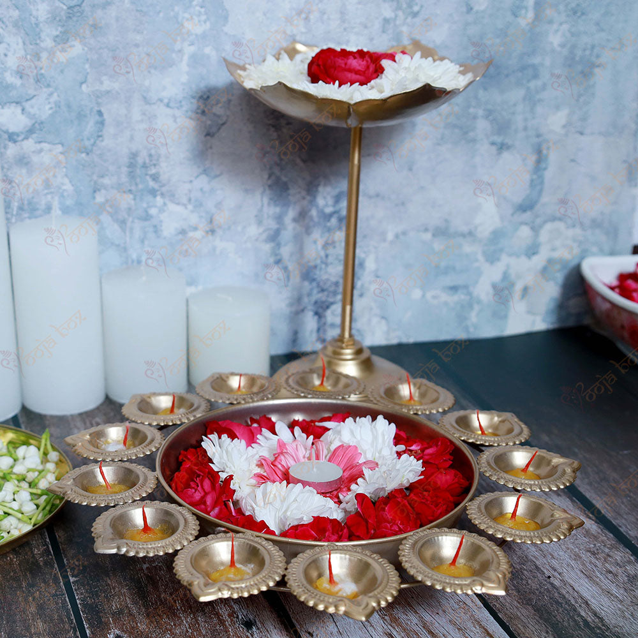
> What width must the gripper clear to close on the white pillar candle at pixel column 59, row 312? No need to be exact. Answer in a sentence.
A grasp on the white pillar candle at pixel column 59, row 312 requires a jaw opening of about 7 centimetres.
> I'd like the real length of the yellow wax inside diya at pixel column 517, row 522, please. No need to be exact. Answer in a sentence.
Measured end to end, the yellow wax inside diya at pixel column 517, row 522 is approximately 3 centimetres.
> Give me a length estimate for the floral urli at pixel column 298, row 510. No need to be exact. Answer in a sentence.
A ruler laid along the floral urli at pixel column 298, row 510 would read about 20 centimetres.
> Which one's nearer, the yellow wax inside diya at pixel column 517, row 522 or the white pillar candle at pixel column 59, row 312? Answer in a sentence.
In the comparison between the yellow wax inside diya at pixel column 517, row 522 and the white pillar candle at pixel column 59, row 312, the closer to the camera is the yellow wax inside diya.
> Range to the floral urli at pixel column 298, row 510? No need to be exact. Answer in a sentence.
The range from the camera to the floral urli at pixel column 298, row 510 is 71 centimetres.
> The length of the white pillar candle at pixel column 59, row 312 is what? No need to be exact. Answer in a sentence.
A ruler laid along the white pillar candle at pixel column 59, row 312 would read about 16 centimetres.
